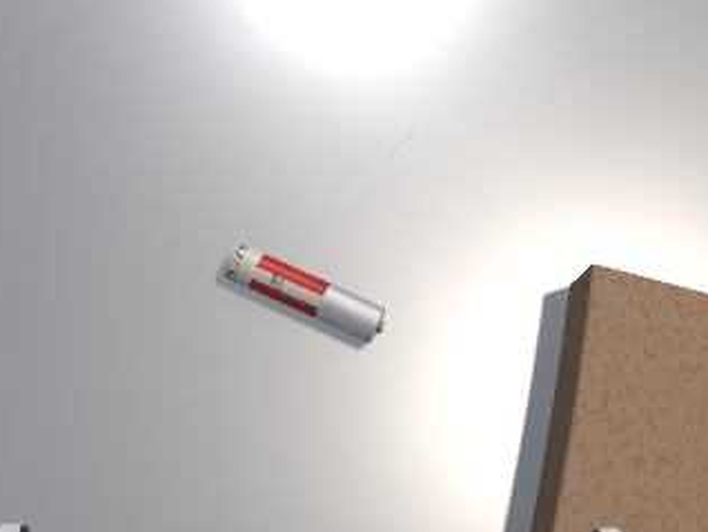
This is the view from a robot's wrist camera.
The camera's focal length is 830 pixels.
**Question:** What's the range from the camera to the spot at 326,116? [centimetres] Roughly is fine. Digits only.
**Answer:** 25

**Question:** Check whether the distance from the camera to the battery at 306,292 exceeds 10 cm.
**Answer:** Yes

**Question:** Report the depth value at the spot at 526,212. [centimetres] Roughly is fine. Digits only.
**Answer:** 24

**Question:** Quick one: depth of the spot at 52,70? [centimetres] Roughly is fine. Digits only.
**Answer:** 25

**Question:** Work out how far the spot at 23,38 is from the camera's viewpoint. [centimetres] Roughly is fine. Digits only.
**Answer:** 25

